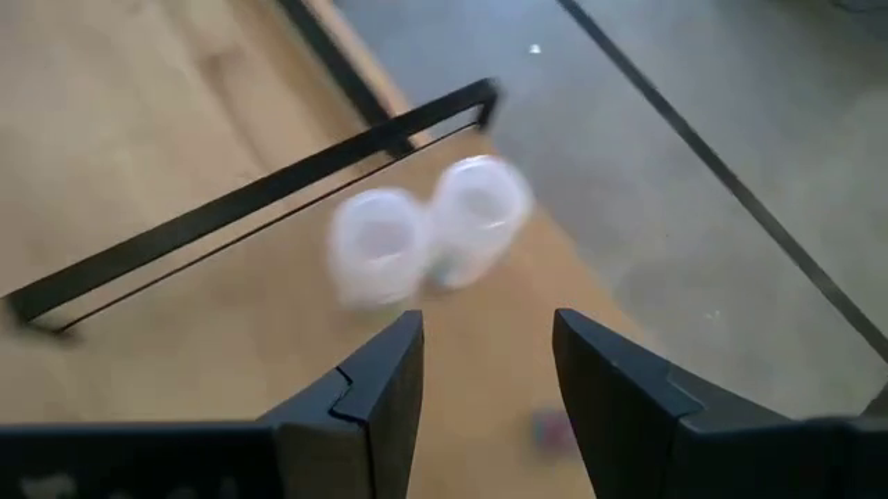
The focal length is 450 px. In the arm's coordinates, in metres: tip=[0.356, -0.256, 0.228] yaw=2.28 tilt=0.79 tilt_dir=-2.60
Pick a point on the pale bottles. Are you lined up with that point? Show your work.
Pale bottles: pixel (422, 228)
Going straight down, the gripper lands at: (442, 377)
Gap right in the image: about -0.017 m
Gap up in the image: about 0.038 m
Image right, in the arm's axes = (cos(yaw), sin(yaw)) = (cos(2.28), sin(2.28)) = (-0.651, 0.759)
Image up, in the arm's axes = (-sin(yaw), cos(yaw)) = (-0.759, -0.651)
Move = gap right * image right + gap up * image up = -0.017 * (-0.651, 0.759) + 0.038 * (-0.759, -0.651) = (-0.018, -0.038) m
Target = tip + move = (0.356, -0.256) + (-0.018, -0.038) = (0.338, -0.294) m
Distance to move = sqrt((-0.018)^2 + (-0.038)^2) = 0.042 m
Lined up (within 0.02 m)? 0.042 >= 0.02, so no
